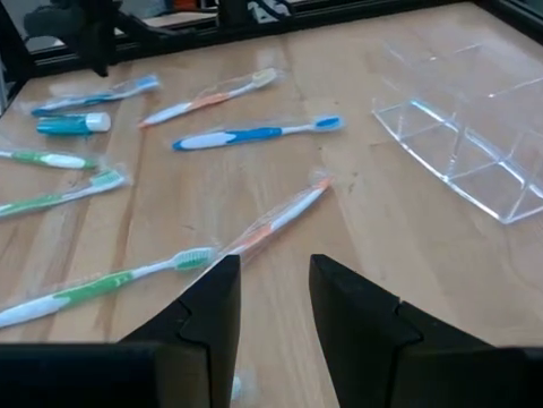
Q: Let me know the depth of the blue toothbrush near (x=326, y=124). (in centimeters) No need to be exact. Don't use digits.
A: thirty-eight centimetres
Q: Left or right of the gripper: the green toothbrush near (x=194, y=258)?
A: left
Q: Which horizontal and vertical shift centers the end effector on the blue toothbrush near (x=326, y=124), in centimeters? No need to be exact. Don't use digits.
A: right by eight centimetres and up by zero centimetres
Q: Do I correct left or right to get aligned with the white cap near (x=97, y=120)?
A: left
Q: How far must you still advance to be level with the white cap near (x=97, y=120), in centimeters? No need to be exact. Don't use digits.
A: thirty-six centimetres
